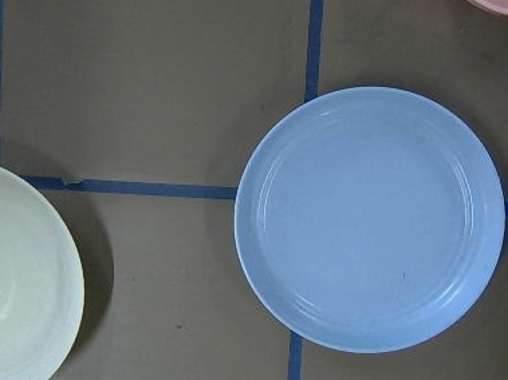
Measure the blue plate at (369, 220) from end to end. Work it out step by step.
True span ~ 20.2 cm
Edge pixels: (274, 315), (464, 124)
Span in pixels = sqrt((464 - 274)**2 + (315 - 124)**2) = 269 px
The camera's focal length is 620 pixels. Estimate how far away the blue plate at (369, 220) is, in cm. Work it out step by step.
Depth = focal length * true span / span in pixels = 620 * 20.2 / 269 = 46.6 cm
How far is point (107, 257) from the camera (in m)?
0.49
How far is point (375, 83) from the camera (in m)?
0.48
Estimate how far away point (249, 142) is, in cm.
48.4
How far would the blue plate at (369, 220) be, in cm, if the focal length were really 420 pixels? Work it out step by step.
Depth = focal length * true span / span in pixels = 420 * 20.2 / 269 = 31.5 cm
